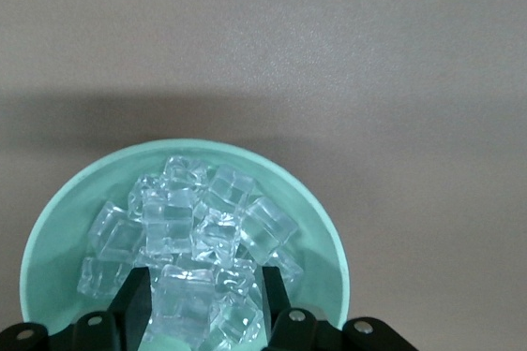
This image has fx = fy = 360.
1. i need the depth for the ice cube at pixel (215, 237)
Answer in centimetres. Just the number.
17
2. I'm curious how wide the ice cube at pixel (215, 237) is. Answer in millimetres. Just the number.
22
